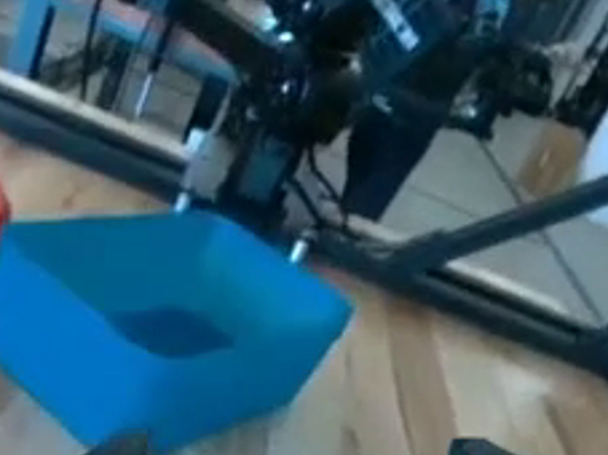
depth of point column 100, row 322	0.39 m
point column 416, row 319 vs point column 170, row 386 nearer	point column 170, row 386
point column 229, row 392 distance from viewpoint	0.44 m
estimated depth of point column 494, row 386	0.70 m
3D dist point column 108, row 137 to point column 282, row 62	0.21 m
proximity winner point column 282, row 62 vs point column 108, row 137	point column 282, row 62
